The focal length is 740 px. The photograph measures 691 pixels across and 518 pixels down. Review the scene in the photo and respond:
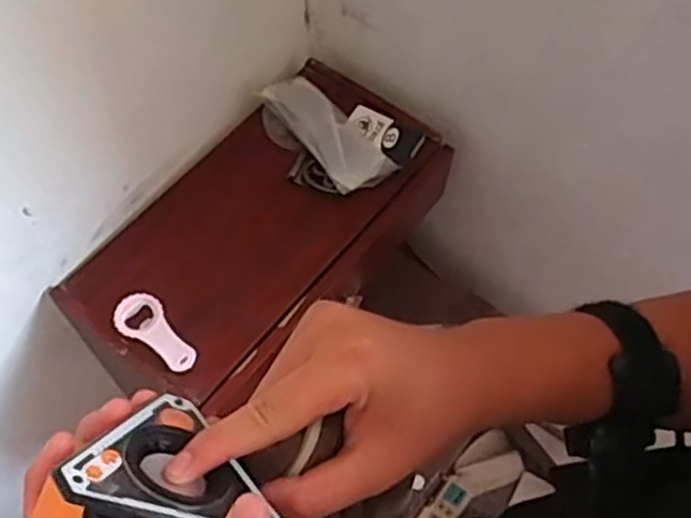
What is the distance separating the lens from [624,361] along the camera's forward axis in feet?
1.190

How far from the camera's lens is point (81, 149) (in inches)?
27.60

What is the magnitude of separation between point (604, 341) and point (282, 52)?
25.75 inches

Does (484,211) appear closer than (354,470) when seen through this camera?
No

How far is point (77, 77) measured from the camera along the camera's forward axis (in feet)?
2.106

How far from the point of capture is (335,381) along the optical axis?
0.301m

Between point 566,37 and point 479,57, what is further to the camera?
point 479,57

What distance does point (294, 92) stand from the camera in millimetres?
837

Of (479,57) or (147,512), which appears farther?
(479,57)

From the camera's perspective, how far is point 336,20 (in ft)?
2.860

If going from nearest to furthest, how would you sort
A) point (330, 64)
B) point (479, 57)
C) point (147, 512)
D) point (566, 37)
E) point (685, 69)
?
point (147, 512) < point (685, 69) < point (566, 37) < point (479, 57) < point (330, 64)

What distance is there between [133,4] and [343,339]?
47.1cm

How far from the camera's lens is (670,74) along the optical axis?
63.9 cm

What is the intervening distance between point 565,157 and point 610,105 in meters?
0.098

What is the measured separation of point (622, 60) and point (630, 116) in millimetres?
63

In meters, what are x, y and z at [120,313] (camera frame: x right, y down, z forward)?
(-0.225, 0.054, 0.736)

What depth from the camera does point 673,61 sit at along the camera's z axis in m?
0.628

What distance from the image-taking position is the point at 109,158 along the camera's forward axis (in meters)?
0.739

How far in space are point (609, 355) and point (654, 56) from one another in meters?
0.382

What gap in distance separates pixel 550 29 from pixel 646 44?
0.316ft

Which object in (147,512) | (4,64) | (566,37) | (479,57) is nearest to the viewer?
(147,512)

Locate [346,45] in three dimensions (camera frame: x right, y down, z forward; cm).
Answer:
(0.1, -25.7, 88.5)

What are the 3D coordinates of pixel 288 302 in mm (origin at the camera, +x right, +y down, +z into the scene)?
(-57, 44, 744)
